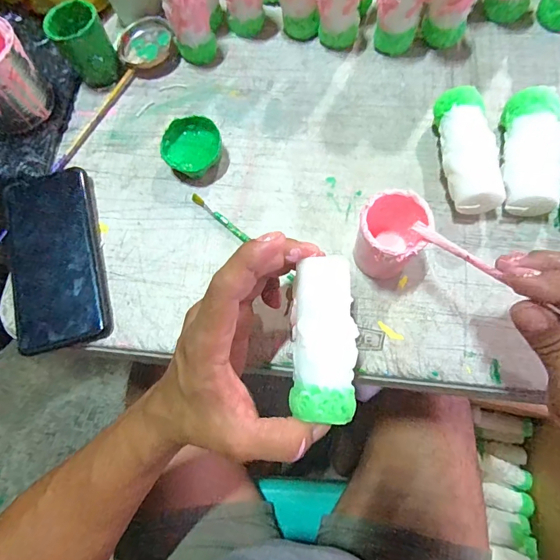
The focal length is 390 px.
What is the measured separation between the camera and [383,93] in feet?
1.299

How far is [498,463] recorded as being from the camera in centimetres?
84.8

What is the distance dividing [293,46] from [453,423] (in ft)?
1.548

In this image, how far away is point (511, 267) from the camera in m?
0.226

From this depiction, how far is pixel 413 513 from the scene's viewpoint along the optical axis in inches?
18.05

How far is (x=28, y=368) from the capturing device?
1068 millimetres

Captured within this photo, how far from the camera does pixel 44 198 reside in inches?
14.19

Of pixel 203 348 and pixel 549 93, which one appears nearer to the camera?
pixel 203 348

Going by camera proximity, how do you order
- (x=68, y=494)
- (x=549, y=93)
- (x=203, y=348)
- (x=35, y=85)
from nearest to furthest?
(x=203, y=348) → (x=68, y=494) → (x=549, y=93) → (x=35, y=85)

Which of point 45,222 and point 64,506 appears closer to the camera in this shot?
point 64,506

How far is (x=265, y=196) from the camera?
0.363 metres

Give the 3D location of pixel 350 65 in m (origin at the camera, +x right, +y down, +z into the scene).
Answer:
(0.072, -0.221, 0.405)

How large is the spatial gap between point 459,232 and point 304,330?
18.1cm

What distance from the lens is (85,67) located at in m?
0.388

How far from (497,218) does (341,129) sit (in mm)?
163

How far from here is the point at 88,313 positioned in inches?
12.97

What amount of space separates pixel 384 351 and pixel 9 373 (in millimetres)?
1135

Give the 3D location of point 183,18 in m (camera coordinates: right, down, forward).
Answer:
(-0.090, -0.244, 0.364)

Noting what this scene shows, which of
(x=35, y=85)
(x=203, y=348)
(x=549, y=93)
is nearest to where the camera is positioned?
(x=203, y=348)

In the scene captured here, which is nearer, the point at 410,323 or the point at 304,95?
the point at 410,323

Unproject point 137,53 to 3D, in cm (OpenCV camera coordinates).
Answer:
(-15.1, -23.9, 41.1)

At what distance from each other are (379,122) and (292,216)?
0.132m

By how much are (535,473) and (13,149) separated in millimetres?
1073
